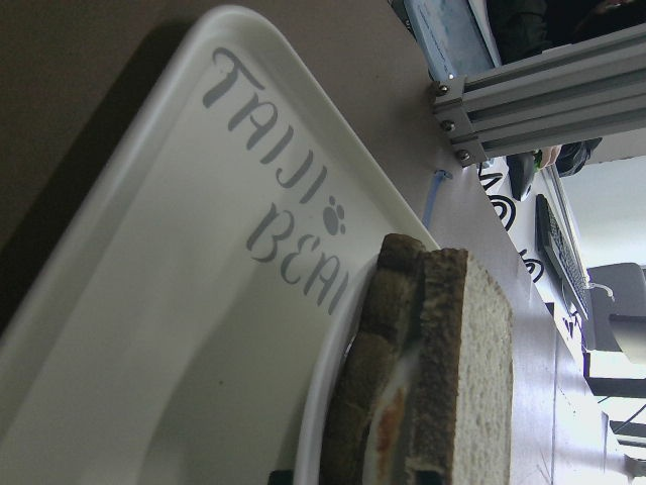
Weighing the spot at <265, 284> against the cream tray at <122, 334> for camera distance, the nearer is the cream tray at <122, 334>.
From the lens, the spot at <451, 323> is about 161 mm away.
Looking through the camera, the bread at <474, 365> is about 168 mm away.
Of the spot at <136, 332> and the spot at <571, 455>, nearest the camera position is the spot at <136, 332>.
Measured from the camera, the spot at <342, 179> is 246 mm away.
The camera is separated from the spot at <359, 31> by 275 mm.
